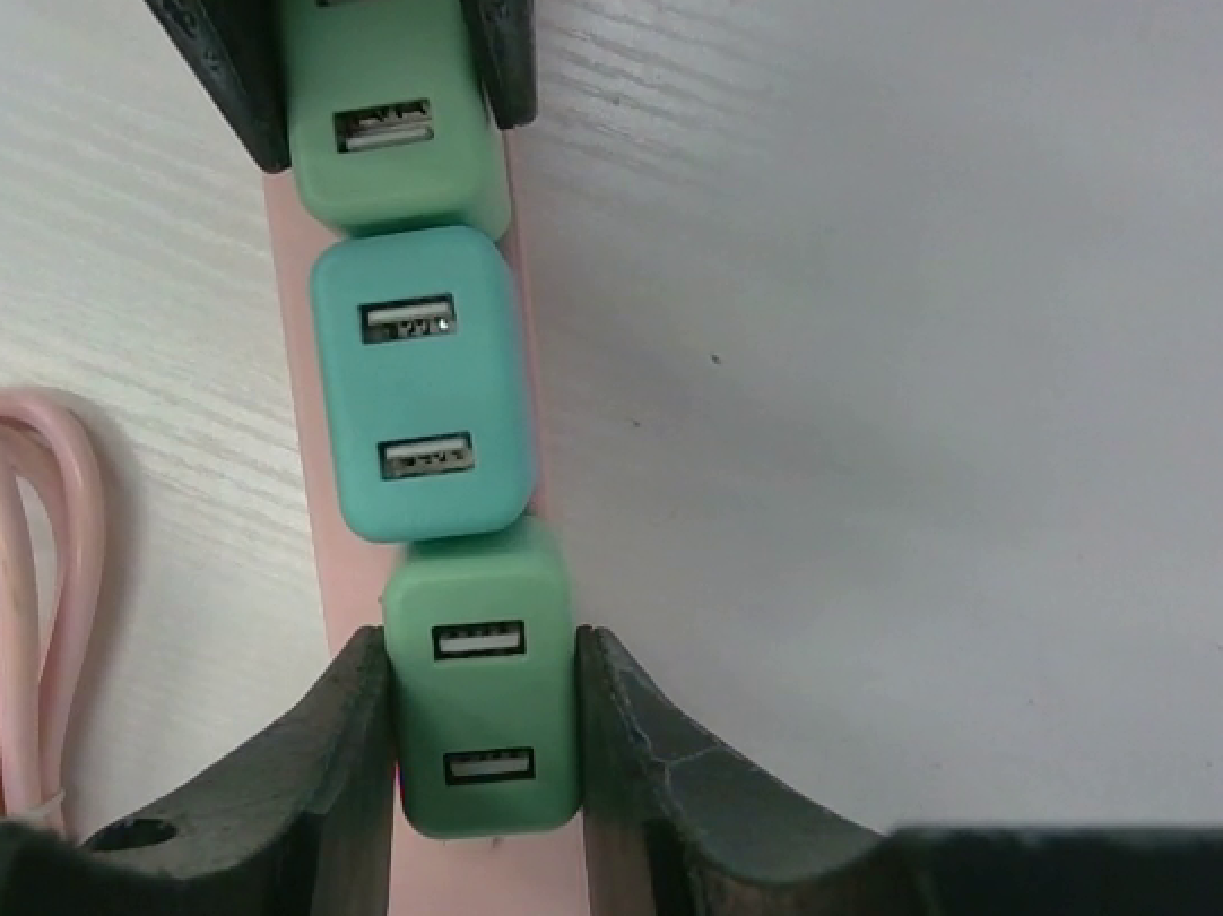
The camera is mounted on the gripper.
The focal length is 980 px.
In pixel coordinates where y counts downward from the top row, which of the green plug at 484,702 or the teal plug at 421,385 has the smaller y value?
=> the teal plug
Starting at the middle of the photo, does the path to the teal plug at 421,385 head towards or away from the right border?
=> away from
